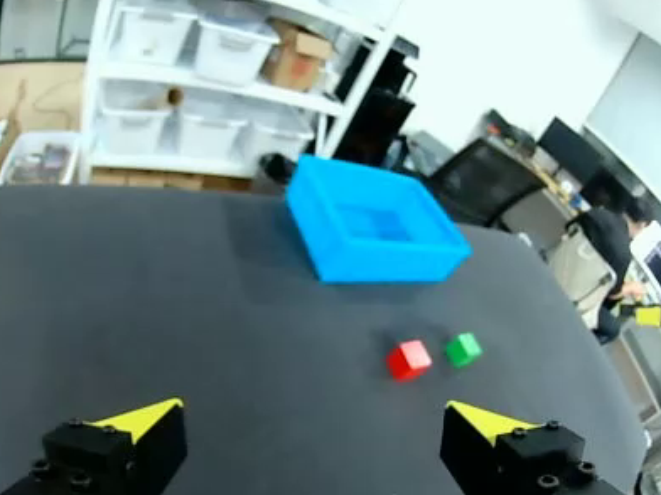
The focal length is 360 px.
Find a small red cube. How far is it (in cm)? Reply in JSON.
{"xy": [408, 359], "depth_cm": 34.6}
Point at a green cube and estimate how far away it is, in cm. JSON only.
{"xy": [461, 351], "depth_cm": 40.2}
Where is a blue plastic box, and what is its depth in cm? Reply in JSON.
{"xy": [371, 224], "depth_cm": 54.4}
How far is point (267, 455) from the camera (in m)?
0.248
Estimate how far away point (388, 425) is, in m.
0.314
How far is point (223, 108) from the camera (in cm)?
142.2
